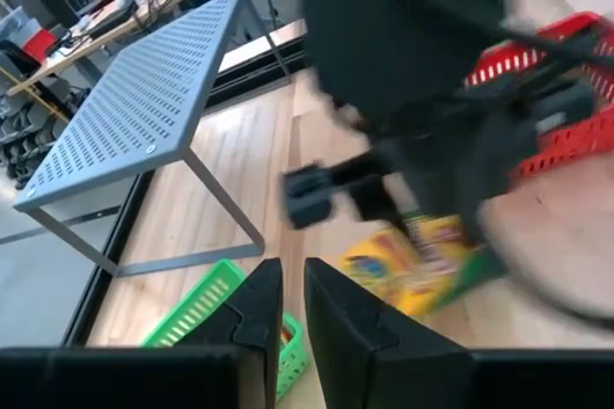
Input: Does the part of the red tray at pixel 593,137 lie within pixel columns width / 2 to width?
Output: Yes.
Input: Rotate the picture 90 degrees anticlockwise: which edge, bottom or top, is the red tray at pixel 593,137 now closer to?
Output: Top.
